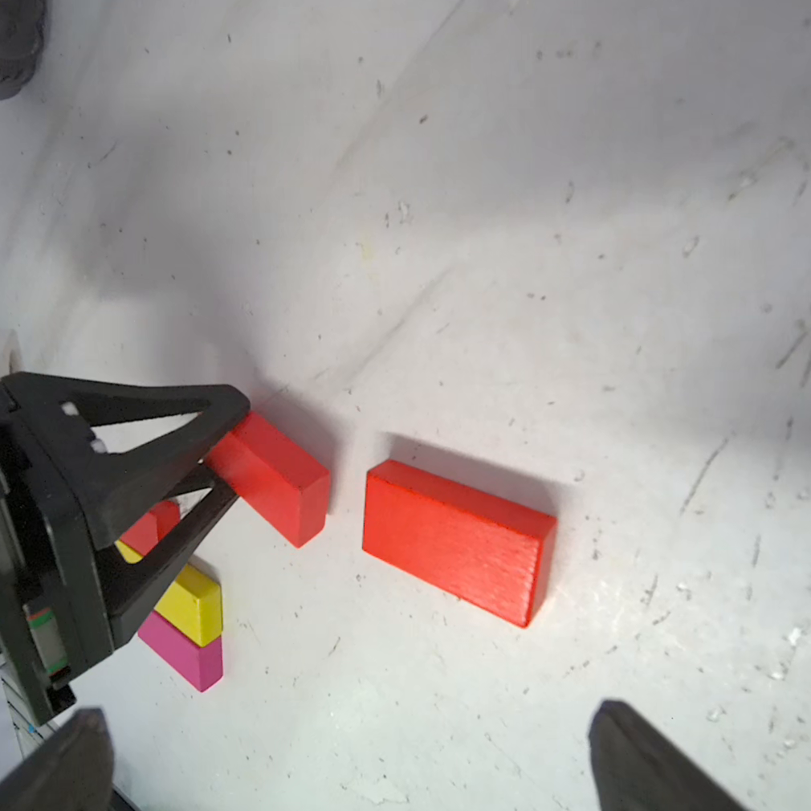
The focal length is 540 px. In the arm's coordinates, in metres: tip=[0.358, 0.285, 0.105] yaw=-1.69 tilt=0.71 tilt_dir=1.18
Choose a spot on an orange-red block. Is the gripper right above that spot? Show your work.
Orange-red block: pixel (455, 527)
Going straight down, the gripper lands at: (519, 563)
Offset right in the picture: about -0.020 m
Offset up in the picture: about 0.004 m
Picture right, in the arm's axes = (cos(yaw), sin(yaw)) = (cos(-1.69), sin(-1.69)) = (-0.119, -0.993)
Picture up, in the arm's axes = (-sin(yaw), cos(yaw)) = (0.993, -0.119)
Move = offset right * picture right + offset up * picture up = -0.020 * (-0.119, -0.993) + 0.004 * (0.993, -0.119) = (0.006, 0.019) m
New position = tip + move = (0.358, 0.285) + (0.006, 0.019) = (0.364, 0.304) m
Length of the move = sqrt(0.006^2 + 0.019^2) = 0.01992 m
Lined up (within 0.02 m)? 0.01992 < 0.02, so yes
